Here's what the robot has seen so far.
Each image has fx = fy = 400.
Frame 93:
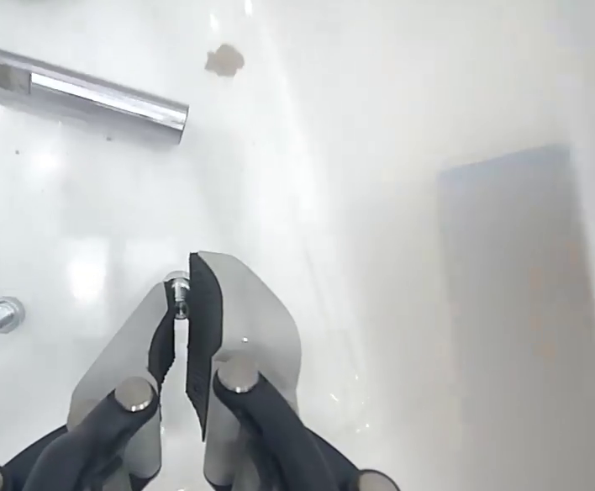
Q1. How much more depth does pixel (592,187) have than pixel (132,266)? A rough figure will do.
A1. 8 cm

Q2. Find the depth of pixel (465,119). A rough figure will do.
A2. 20 cm

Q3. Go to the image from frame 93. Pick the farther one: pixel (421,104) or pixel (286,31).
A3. pixel (421,104)

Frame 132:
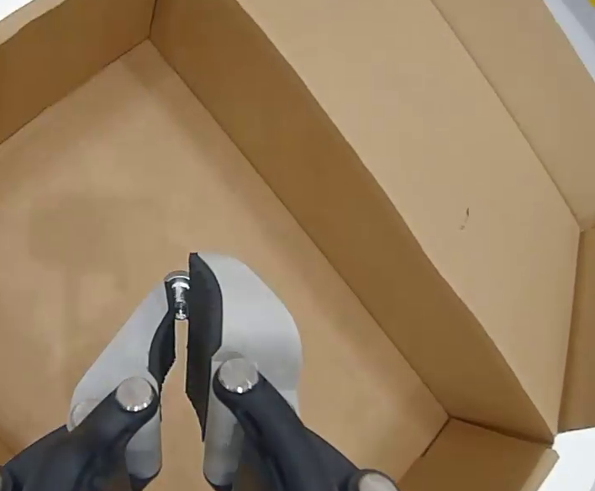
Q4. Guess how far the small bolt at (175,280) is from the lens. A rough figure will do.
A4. 12 cm

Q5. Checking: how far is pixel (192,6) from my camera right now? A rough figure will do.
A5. 19 cm

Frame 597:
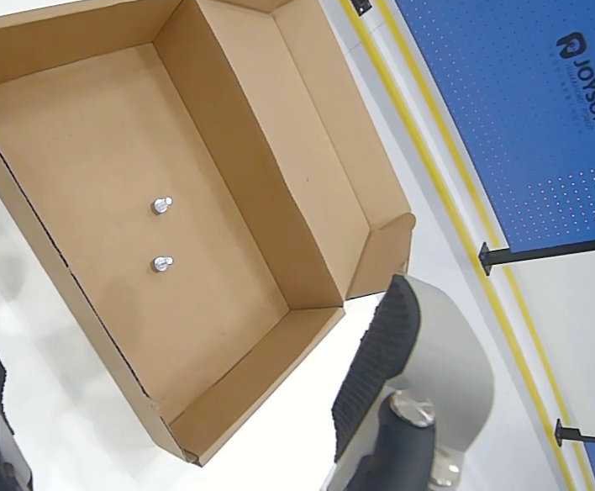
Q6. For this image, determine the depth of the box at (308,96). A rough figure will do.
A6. 54 cm

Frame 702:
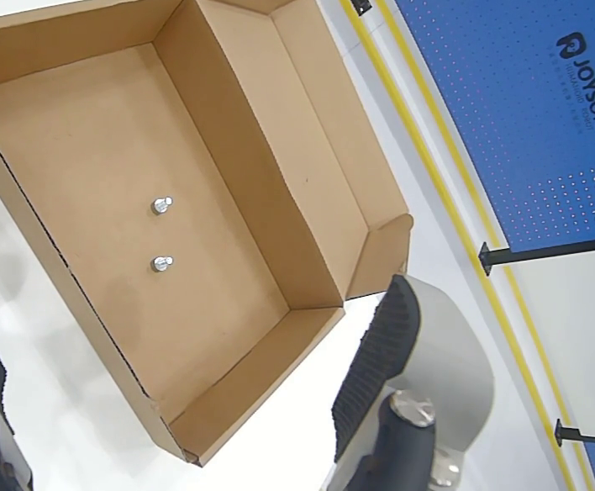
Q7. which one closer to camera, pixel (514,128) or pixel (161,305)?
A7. pixel (161,305)

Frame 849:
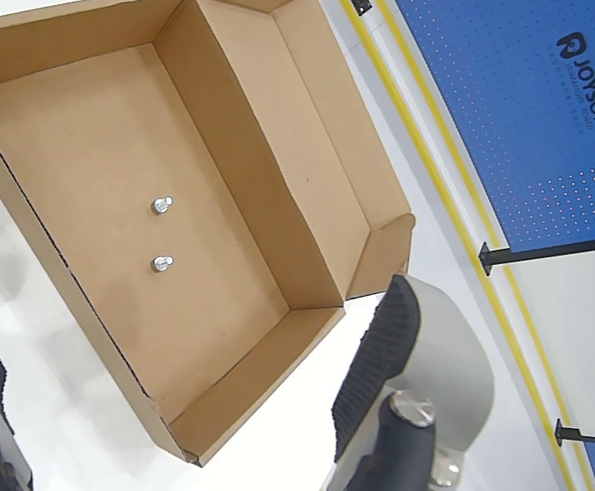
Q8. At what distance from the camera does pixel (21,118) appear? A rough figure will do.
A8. 27 cm

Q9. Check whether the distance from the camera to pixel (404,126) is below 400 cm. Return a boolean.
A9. true

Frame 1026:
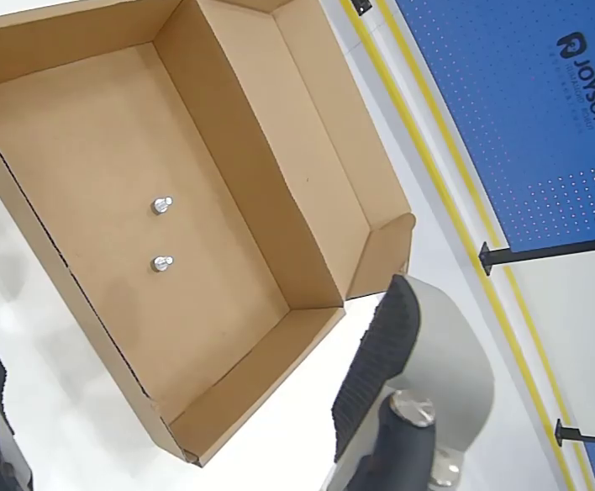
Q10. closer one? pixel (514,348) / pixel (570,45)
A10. pixel (570,45)

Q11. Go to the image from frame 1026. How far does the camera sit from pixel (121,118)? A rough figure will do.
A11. 34 cm

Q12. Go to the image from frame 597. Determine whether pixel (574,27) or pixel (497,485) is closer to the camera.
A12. pixel (574,27)

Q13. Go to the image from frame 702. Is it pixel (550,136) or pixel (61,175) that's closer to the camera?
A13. pixel (61,175)

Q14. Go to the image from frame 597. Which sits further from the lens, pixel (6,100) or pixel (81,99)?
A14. pixel (81,99)

